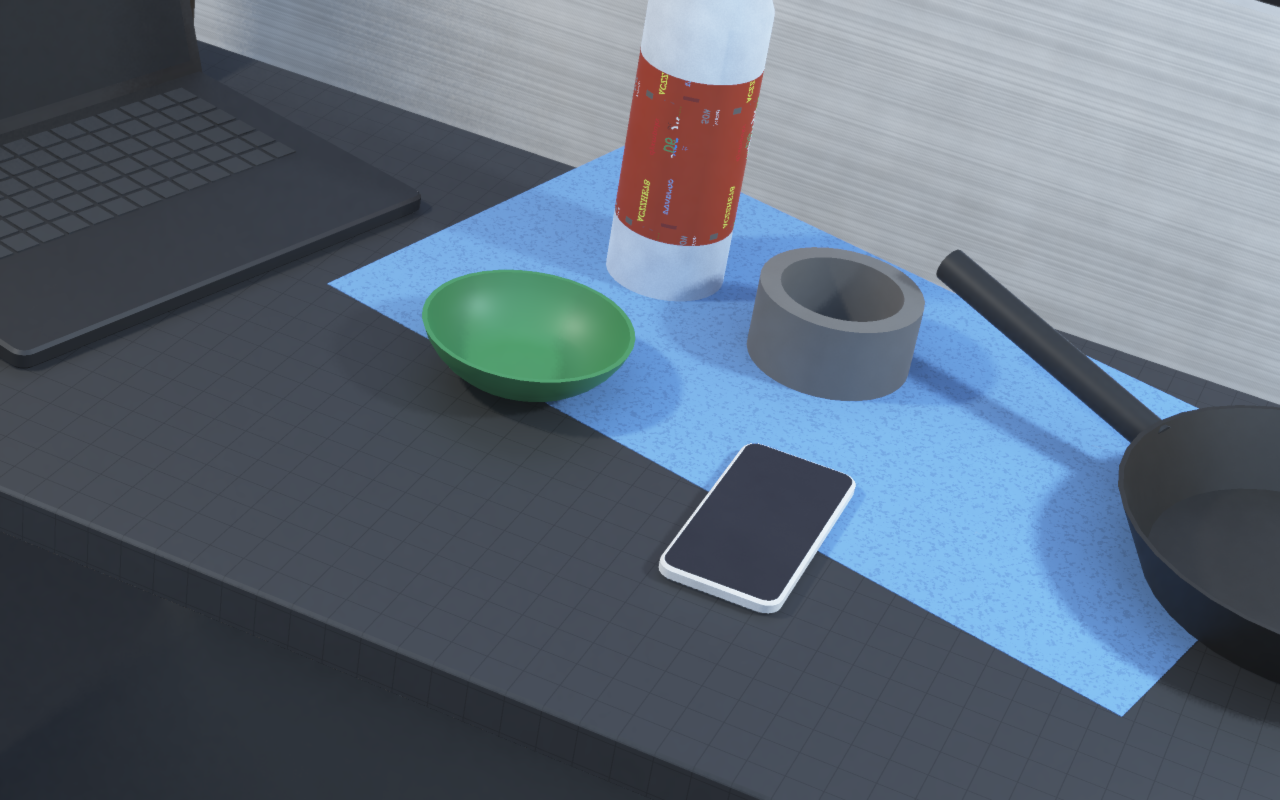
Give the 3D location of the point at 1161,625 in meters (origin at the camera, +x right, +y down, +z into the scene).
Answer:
(0.280, 0.121, 1.286)

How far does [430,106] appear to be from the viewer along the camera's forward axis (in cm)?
209.1

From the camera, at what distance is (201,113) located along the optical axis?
1.596 metres

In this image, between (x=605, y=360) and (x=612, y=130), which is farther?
(x=612, y=130)

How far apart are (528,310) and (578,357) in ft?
0.151

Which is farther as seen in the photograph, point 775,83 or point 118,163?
point 775,83

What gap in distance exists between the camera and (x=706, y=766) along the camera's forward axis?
1.135 metres

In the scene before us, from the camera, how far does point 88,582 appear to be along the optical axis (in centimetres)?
249.9

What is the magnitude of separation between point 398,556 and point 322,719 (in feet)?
3.857

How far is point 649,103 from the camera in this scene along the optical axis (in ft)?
4.734

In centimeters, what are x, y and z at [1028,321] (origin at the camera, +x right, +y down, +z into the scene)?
(23.0, -4.7, 141.9)

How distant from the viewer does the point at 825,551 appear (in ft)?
4.256

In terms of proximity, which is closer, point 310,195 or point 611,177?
point 310,195

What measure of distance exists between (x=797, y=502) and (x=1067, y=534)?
0.157m

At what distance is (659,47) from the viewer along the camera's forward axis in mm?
1423

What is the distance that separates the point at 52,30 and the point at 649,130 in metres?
0.405

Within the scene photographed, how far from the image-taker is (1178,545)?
1.346m
